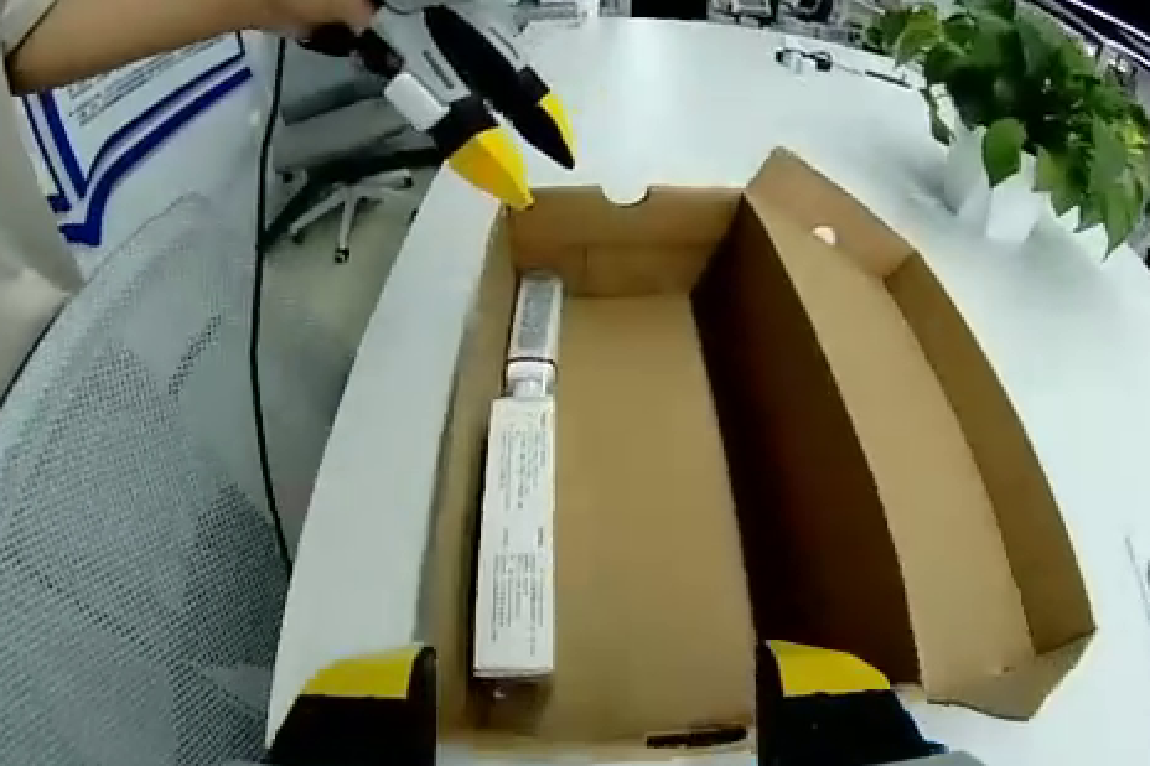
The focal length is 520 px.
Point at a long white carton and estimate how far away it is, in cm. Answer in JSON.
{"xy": [511, 643], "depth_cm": 16.2}
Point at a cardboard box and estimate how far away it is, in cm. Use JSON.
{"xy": [799, 462], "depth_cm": 22.6}
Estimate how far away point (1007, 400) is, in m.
0.24
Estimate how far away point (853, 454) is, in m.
0.18
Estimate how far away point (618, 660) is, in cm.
21.5
